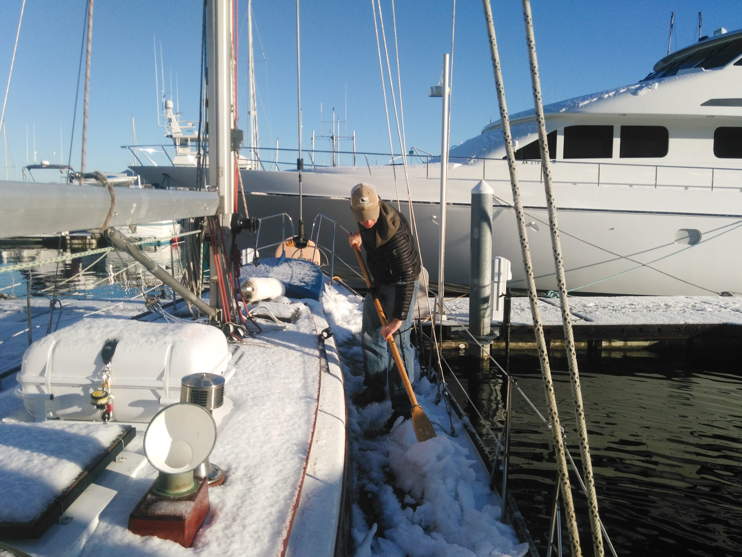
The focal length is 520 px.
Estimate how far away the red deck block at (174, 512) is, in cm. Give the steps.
Edges: (129, 514), (207, 514)
True size ~ 22.2 cm
Size in the image = 207 - 129 = 78 px
Depth = focal length * true size / size in the image = 520 * 22.2 / 78 = 148.0 cm
